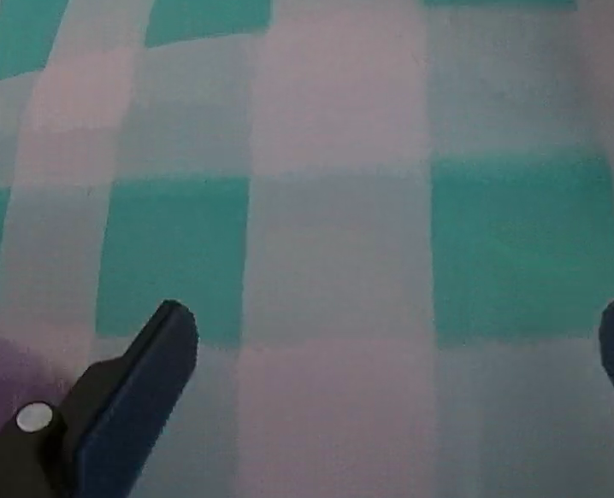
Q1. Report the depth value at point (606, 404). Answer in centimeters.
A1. 12 cm

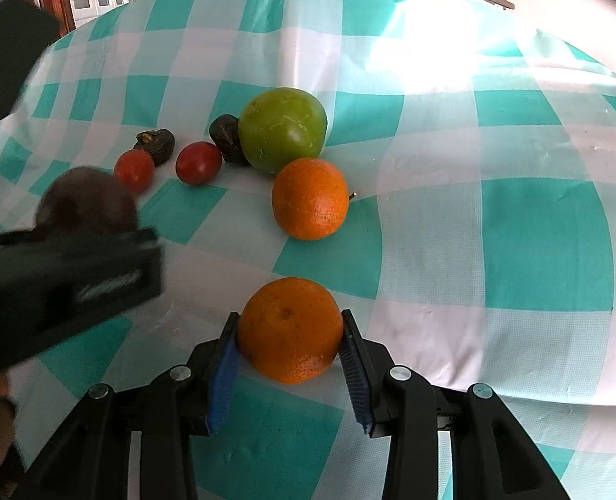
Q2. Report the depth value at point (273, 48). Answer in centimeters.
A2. 20 cm

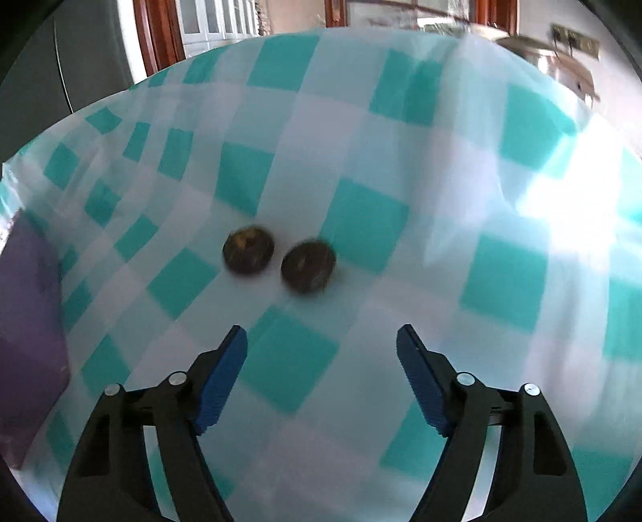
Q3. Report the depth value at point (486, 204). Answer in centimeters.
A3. 14 cm

